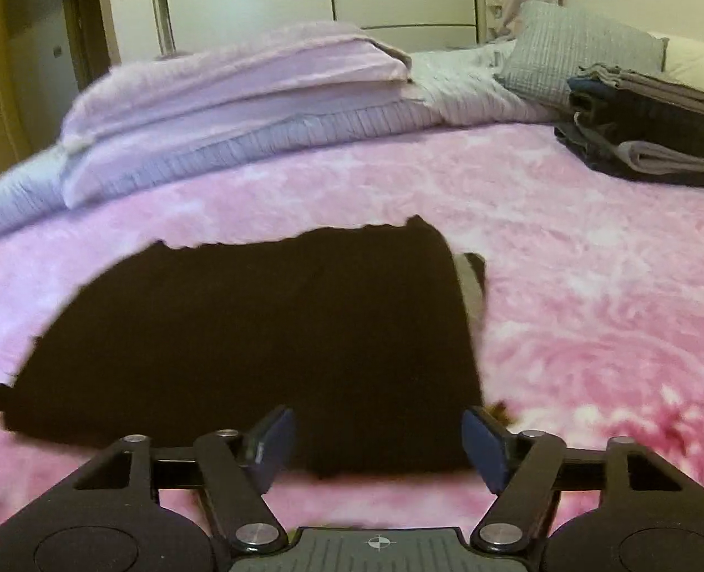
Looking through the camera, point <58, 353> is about 313 mm away.
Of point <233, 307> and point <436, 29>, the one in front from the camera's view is point <233, 307>.
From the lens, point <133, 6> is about 1531 mm away.
